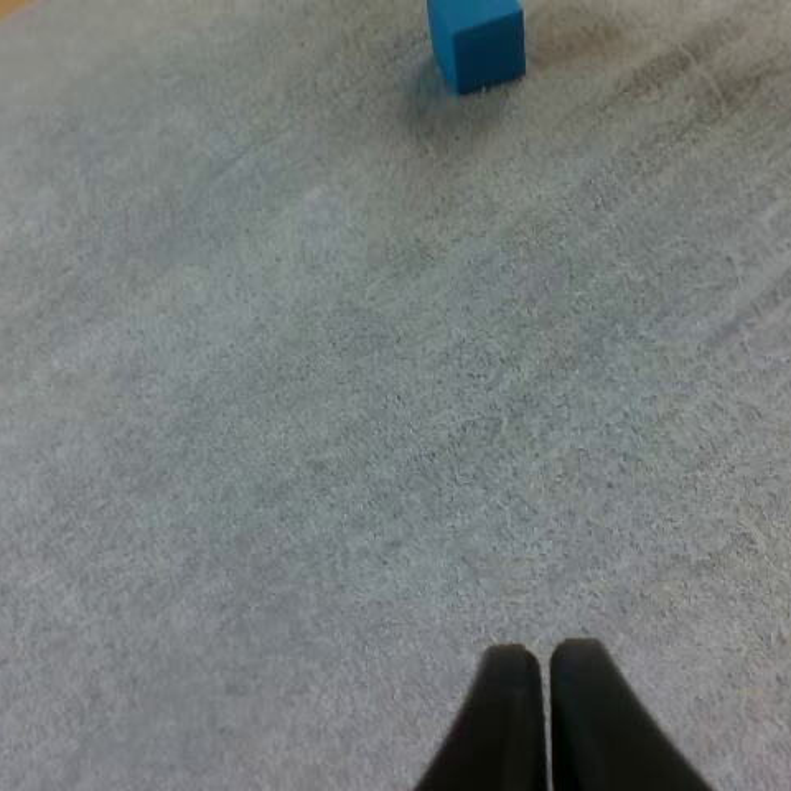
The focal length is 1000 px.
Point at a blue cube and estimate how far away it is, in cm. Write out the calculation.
Pixel: (477, 43)
Edge pixels: (432, 48), (524, 44)
Apparent size = √((524 - 432)² + (48 - 44)²) = 92 px
Physical size ≈ 4.9 cm
Distance from the camera = focal length × physical size / apparent size = 1000 × 4.9 / 92 = 53.3 cm
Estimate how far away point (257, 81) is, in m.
0.544
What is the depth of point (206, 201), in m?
0.500
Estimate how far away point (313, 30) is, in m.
0.563
